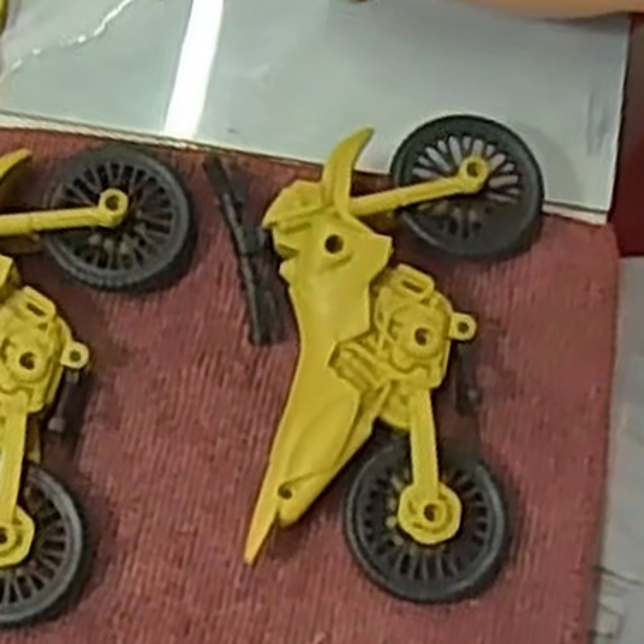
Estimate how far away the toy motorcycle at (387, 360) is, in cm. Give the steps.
Endpoints: (446, 117), (399, 599)
Real span ≈ 11.7 cm
Span in the image = √((446 − 399)² + (599 − 117)²) = 484 px
Focal length ≈ 1290 px
Distance from the camera = focal length × real span / span in the image = 1290 × 11.7 / 484 = 31.2 cm
